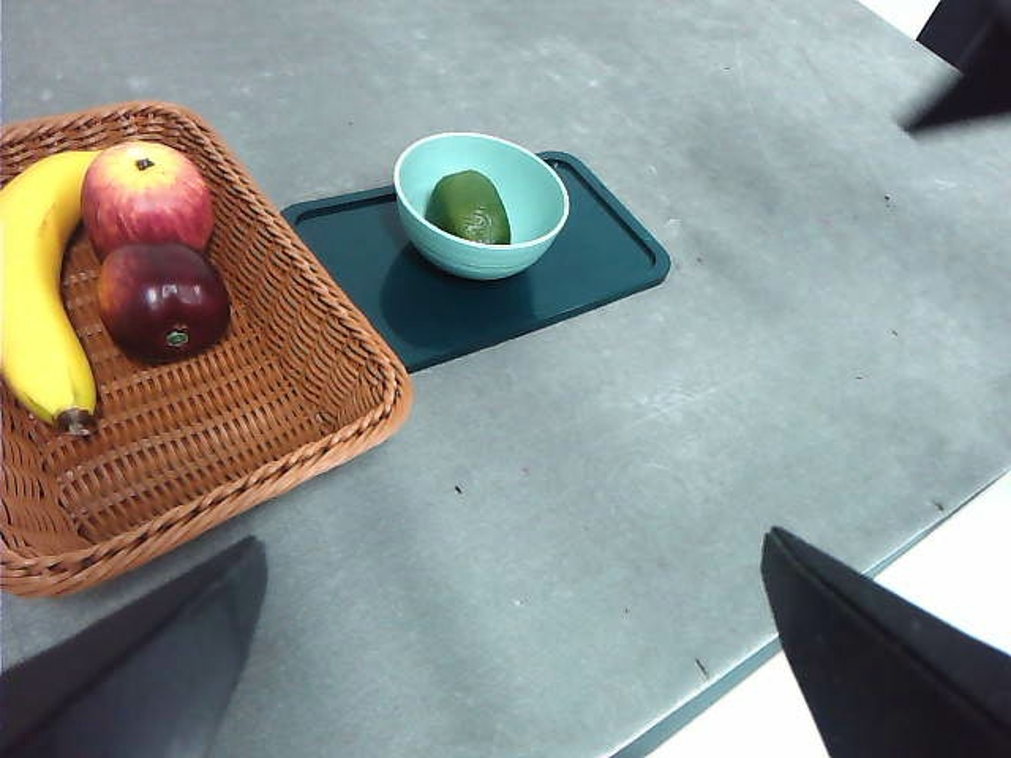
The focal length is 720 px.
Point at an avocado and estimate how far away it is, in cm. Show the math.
Pixel: (471, 209)
Edge pixels: (431, 192), (506, 217)
Apparent size = sqrt((506 - 431)**2 + (217 - 192)**2) = 79 px
True size ~ 5.7 cm
Depth = focal length * true size / apparent size = 720 * 5.7 / 79 = 51.9 cm
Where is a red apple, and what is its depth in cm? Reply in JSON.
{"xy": [147, 196], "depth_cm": 39.0}
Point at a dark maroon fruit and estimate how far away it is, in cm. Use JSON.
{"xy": [160, 299], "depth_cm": 36.6}
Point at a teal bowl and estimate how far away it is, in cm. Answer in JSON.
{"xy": [477, 264], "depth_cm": 46.5}
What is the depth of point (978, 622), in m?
0.425
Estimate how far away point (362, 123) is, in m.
0.591
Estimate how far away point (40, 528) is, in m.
0.317
